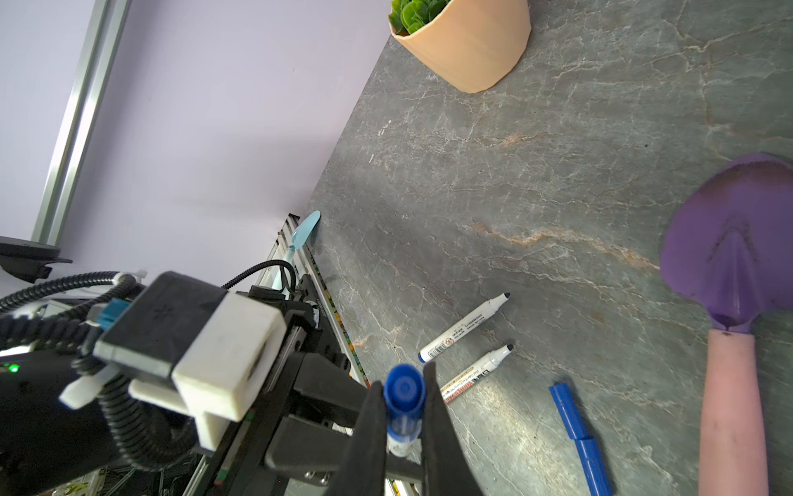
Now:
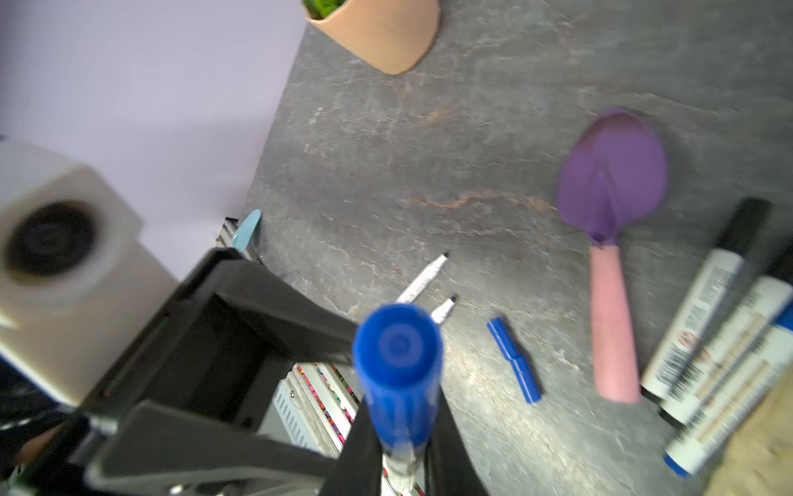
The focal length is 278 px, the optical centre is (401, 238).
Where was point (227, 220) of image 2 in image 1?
[290, 216]
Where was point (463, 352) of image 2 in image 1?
[514, 411]
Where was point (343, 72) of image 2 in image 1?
[417, 87]
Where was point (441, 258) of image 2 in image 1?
[501, 297]
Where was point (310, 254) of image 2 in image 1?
[361, 264]
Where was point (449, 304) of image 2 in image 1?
[504, 351]
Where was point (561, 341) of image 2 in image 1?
[649, 435]
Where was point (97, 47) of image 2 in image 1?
[209, 55]
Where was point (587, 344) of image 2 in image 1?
[688, 451]
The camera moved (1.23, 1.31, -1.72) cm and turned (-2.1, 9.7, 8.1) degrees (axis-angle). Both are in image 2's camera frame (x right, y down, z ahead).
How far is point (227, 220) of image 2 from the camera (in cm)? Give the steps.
Match in image 1: (290, 216)
Lens distortion: small
Corrected for the turn = (290, 216) rotated by (2.1, -9.7, -8.1) degrees = (228, 224)
Disparity in y = 224 − 220 = 4 px, too small to triangulate
Estimated depth ≈ 67.5 cm
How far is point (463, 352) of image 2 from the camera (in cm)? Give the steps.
Match in image 1: (514, 411)
Lens distortion: small, but non-square pixels can throw off triangulation
Estimated depth ≈ 28.1 cm
